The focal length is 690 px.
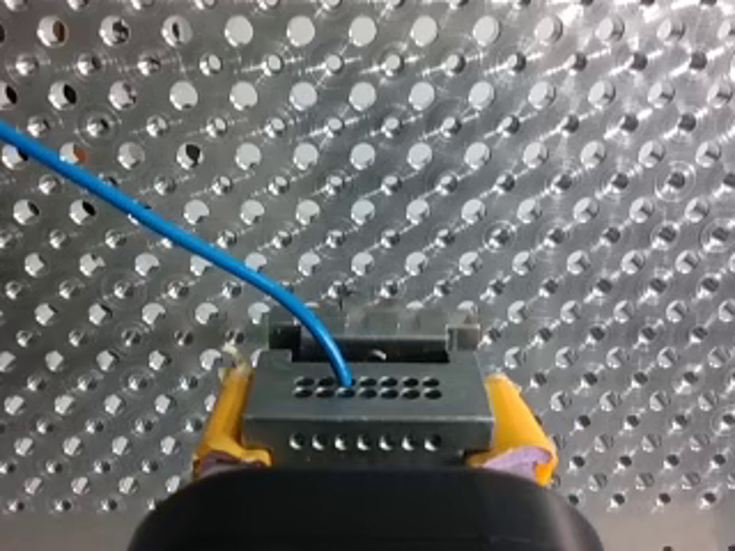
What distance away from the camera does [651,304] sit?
265 mm

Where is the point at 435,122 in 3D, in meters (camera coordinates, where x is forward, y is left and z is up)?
(0.238, -0.023, 0.052)

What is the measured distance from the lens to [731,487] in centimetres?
29.8

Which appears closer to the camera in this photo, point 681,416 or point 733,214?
point 733,214

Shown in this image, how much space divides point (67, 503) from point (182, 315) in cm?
10.9

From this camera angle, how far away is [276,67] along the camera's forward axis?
23.1 cm

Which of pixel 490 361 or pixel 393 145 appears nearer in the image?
pixel 393 145

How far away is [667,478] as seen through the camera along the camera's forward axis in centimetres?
29.5

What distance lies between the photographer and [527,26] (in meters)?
0.227

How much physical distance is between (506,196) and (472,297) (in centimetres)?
4.0

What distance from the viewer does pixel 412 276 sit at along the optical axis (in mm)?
258

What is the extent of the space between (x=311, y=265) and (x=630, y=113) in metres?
0.123

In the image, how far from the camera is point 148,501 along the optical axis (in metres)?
0.295

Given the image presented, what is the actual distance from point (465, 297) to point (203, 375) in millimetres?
107

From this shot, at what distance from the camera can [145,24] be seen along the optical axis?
0.224 metres

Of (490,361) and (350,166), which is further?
(490,361)

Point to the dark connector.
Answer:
(364, 398)

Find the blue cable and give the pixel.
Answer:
[99, 191]

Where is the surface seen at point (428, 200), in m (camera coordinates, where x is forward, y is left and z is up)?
(0.248, -0.022, 0.027)
